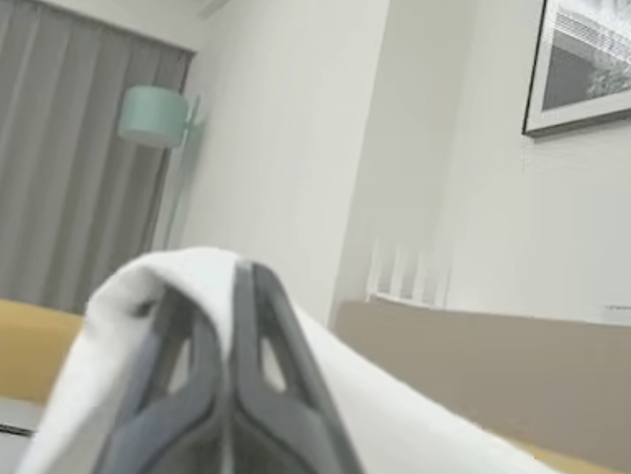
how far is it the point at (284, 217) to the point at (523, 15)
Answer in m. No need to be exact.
0.92 m.
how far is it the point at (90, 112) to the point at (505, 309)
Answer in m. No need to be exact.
2.52 m.
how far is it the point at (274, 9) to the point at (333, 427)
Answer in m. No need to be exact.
3.17 m.
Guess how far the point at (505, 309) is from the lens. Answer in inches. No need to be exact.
78 in.
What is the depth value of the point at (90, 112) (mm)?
3813 mm.
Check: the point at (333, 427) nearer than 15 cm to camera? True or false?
True.
